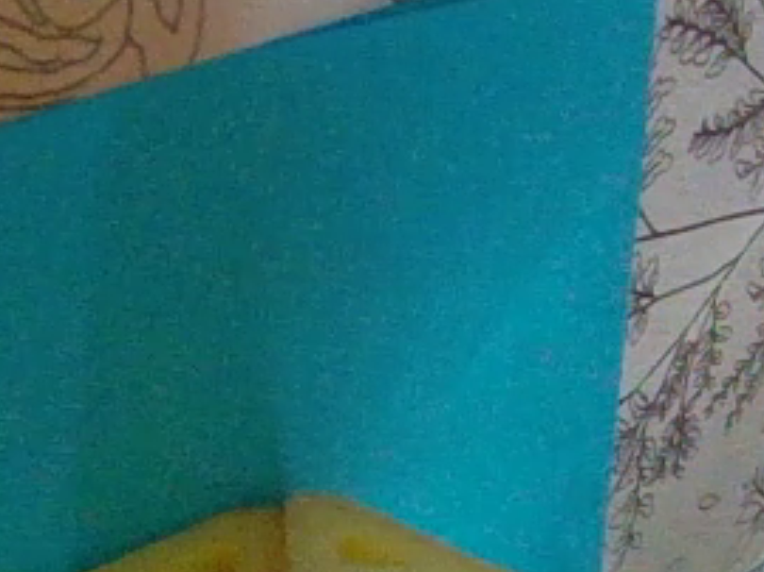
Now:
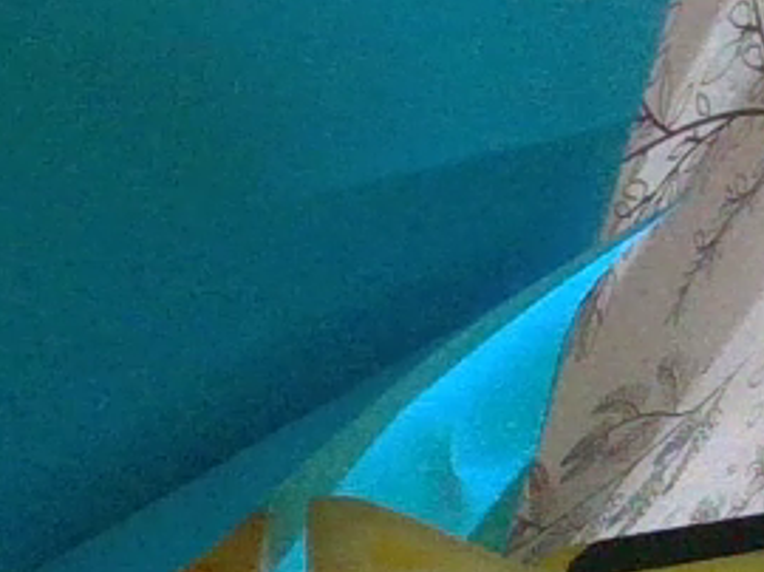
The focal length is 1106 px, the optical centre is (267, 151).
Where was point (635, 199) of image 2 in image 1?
out of view
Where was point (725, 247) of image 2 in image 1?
out of view
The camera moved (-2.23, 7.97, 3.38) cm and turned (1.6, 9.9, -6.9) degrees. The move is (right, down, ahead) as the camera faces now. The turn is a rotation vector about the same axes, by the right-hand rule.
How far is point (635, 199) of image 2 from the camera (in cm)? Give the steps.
Same point in image 1: out of view, so can't triangulate
Depth by eye ≈ 12.9 cm
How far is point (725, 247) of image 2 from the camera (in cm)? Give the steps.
Same point in image 1: out of view, so can't triangulate
Depth by eye ≈ 15.9 cm
